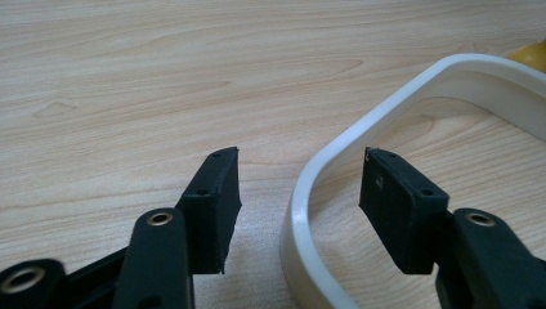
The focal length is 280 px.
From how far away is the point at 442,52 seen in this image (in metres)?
0.22

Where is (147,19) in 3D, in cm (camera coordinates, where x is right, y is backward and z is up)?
(-10.1, -22.3, 10.9)

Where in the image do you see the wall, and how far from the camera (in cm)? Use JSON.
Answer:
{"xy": [322, 193], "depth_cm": 13.8}

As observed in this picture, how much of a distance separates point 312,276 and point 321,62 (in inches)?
6.48

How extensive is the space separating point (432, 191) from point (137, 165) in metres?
0.13

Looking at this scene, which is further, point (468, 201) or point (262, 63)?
point (262, 63)

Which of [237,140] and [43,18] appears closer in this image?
[237,140]

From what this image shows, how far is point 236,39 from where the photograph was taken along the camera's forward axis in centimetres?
21.3

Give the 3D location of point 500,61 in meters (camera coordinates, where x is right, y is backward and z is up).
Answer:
(0.128, -0.156, 0.053)

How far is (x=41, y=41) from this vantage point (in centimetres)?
19.8

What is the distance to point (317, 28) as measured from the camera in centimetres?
22.8

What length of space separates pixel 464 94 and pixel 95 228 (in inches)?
8.75

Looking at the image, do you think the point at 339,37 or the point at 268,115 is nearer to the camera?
the point at 268,115

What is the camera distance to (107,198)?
0.13 metres

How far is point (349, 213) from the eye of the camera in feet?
0.44

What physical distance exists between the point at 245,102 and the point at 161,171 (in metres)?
0.07

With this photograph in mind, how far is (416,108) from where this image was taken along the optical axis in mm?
178

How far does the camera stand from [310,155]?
0.499 feet
